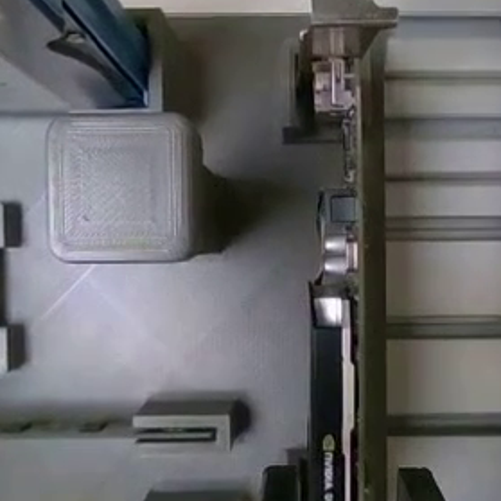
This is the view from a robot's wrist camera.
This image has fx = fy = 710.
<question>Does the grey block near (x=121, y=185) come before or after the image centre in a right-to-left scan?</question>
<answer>After</answer>
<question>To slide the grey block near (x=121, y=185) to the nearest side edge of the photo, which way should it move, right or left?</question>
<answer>Left</answer>
